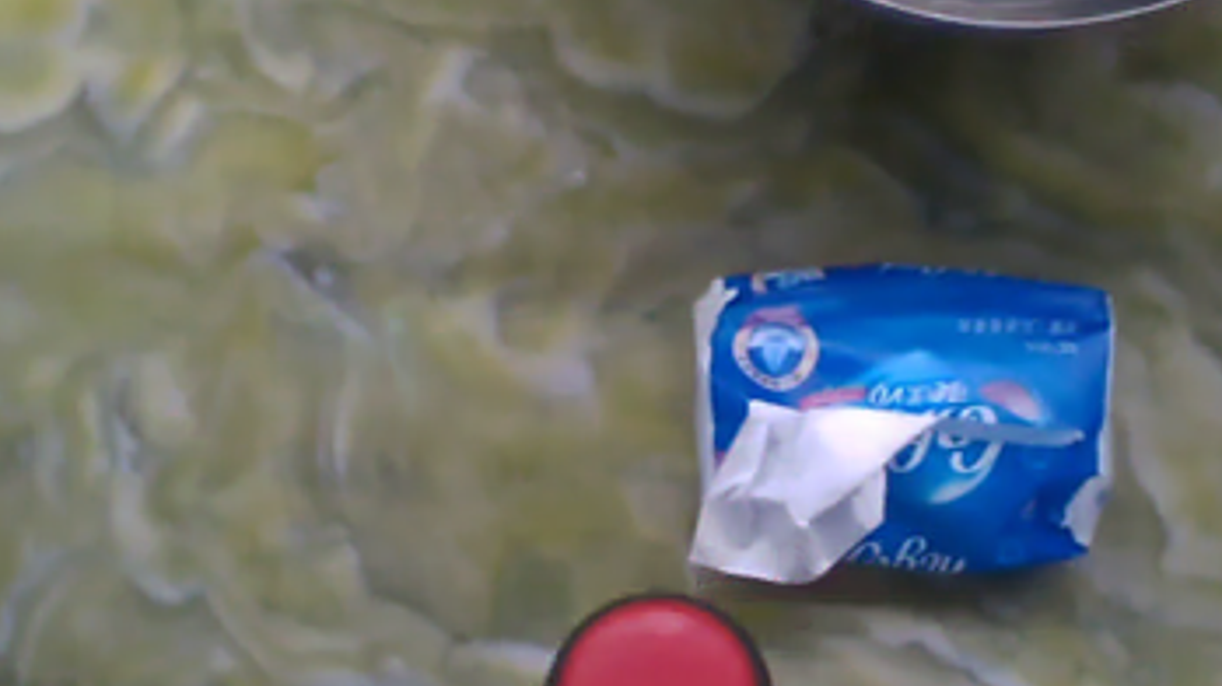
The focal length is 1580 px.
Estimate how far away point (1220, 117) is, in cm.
58.3
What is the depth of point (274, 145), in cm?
61.5
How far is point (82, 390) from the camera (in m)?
0.621
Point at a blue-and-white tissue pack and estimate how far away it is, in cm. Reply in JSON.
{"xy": [901, 383], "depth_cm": 55.0}
